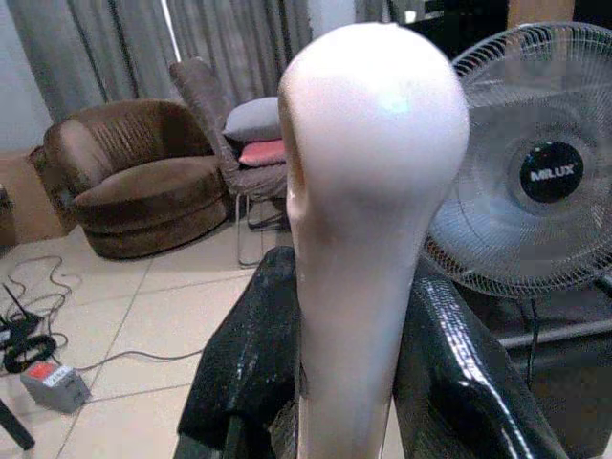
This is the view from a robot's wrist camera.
How far apart, point to point, are pixel (308, 53) and pixel (410, 354)?
(A) 0.02 metres
(B) 0.03 metres
(C) 0.06 metres
Answer:
(C) 0.06 metres
How far apart, point to point, are the white knob-topped broom handle at (368, 219) and pixel (488, 287)?
(A) 0.76 metres
(B) 0.39 metres
Answer:
(A) 0.76 metres
How far apart, point to point, are pixel (53, 386) and pixel (593, 174)?
(A) 1.37 metres
(B) 0.74 metres
(C) 2.54 metres
Answer:
(A) 1.37 metres
How far apart, point to point, are pixel (563, 208) and pixel (339, 442)?
(A) 0.17 metres
(B) 0.09 metres
(C) 0.73 metres
(D) 0.36 metres
Answer:
(C) 0.73 metres
